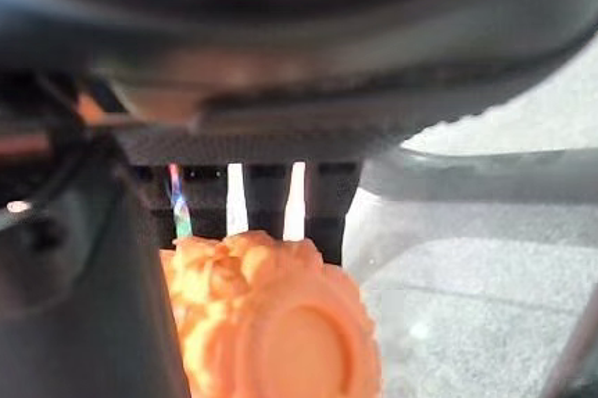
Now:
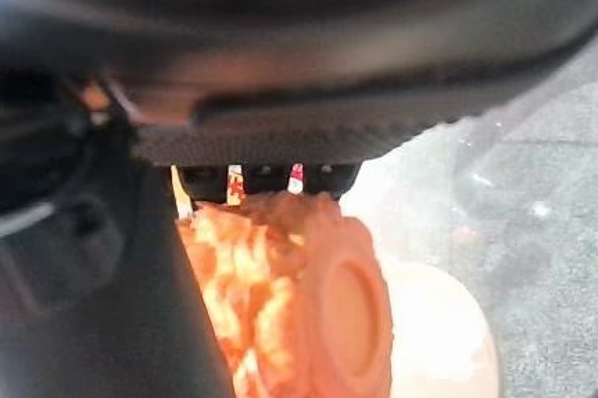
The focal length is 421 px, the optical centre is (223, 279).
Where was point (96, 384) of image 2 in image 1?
on the gripper
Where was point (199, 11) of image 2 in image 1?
on the gripper
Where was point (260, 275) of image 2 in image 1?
moved
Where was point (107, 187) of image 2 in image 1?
on the gripper
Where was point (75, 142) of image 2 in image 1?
on the gripper
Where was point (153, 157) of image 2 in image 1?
on the gripper
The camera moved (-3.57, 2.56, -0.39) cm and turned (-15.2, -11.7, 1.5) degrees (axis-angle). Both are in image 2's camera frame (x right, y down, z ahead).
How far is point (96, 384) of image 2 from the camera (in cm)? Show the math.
In image 1: it moves with the camera, so can't triangulate
Estimated depth ≈ 5.7 cm
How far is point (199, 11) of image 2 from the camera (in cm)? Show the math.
In image 1: it moves with the camera, so can't triangulate
Estimated depth ≈ 4.1 cm
